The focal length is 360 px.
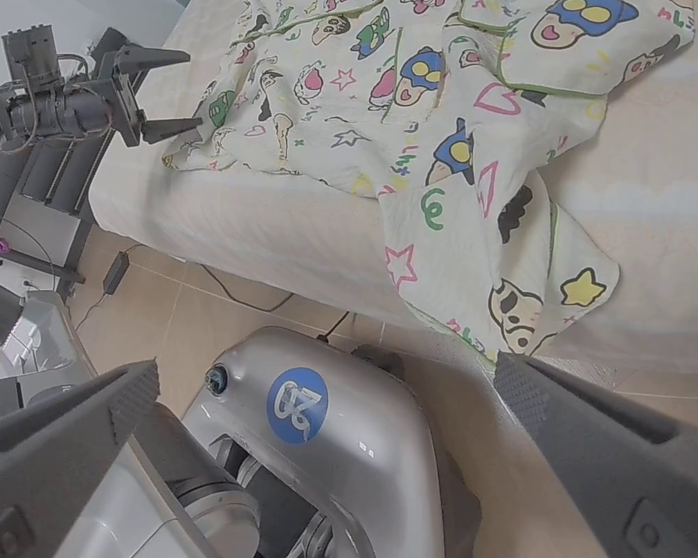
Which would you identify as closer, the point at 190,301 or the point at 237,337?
the point at 237,337

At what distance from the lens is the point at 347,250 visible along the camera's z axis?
0.271 metres

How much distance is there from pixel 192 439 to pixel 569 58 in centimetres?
46.8

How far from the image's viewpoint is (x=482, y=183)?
0.150 meters

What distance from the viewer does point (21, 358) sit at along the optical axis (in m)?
0.396

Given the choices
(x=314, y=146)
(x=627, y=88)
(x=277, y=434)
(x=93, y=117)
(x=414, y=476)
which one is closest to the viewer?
(x=627, y=88)

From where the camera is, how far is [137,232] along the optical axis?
1.931 feet

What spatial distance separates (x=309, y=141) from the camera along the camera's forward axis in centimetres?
24.6

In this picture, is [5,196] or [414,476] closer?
[414,476]

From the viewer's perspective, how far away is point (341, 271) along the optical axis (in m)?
0.296

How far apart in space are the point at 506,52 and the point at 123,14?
2592mm

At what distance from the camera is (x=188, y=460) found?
12.87 inches

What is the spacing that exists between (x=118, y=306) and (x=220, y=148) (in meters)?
1.465

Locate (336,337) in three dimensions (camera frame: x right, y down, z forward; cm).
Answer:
(-2.3, 11.7, 72.9)

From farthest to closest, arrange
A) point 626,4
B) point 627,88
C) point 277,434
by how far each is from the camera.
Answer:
point 277,434
point 627,88
point 626,4

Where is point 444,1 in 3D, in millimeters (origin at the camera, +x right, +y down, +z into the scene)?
(80, -209, 221)

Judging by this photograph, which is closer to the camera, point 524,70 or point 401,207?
point 524,70

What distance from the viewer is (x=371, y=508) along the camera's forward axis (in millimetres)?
376

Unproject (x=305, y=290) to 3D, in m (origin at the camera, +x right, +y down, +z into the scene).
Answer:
(-0.045, 0.012, 0.374)

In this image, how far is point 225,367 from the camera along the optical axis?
54.2cm

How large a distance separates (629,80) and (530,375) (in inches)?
7.08

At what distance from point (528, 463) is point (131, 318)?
4.689ft

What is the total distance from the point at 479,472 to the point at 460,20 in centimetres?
57.2
